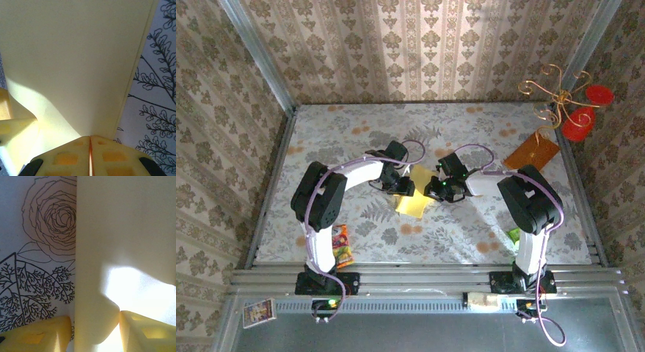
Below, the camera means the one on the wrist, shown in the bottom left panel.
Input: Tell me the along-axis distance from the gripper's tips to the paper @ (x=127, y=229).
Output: 1.3 centimetres
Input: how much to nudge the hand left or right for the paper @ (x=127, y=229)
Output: right by 1.9 centimetres
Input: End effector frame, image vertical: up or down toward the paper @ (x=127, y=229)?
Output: up
